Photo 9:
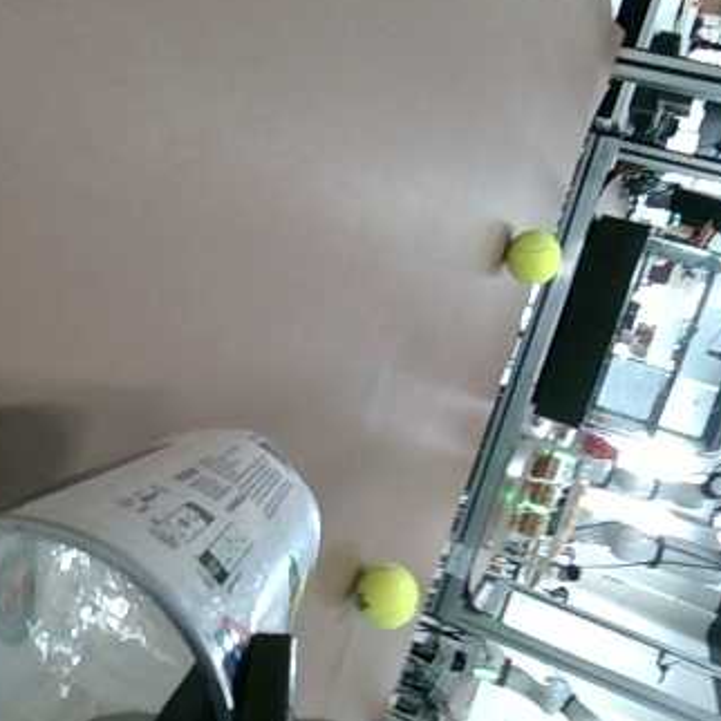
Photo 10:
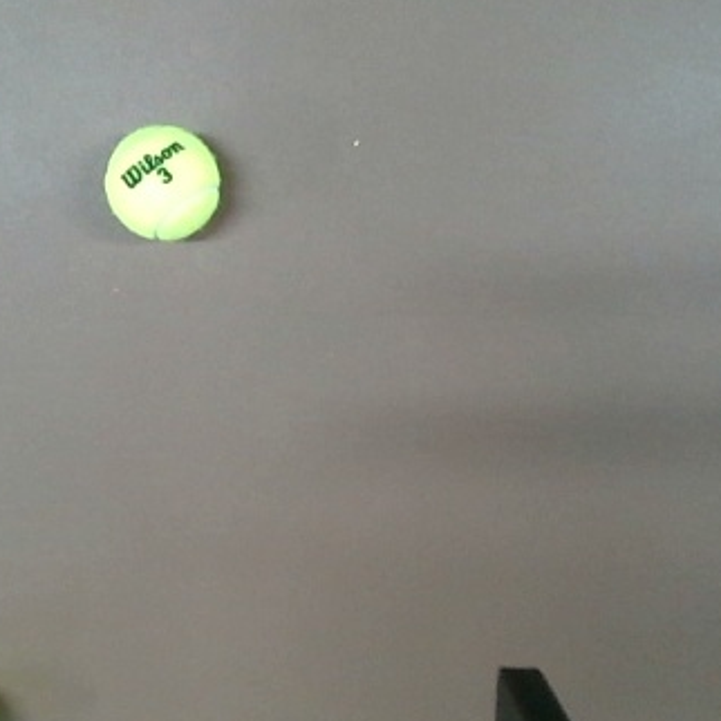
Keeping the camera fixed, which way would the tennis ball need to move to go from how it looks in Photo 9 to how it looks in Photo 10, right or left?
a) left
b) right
a) left
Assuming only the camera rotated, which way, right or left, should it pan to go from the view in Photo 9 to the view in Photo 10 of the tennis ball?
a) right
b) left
a) right
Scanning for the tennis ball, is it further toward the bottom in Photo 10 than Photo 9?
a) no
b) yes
a) no
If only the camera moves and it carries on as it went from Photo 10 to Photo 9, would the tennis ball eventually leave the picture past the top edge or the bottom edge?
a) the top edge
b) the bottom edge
b) the bottom edge
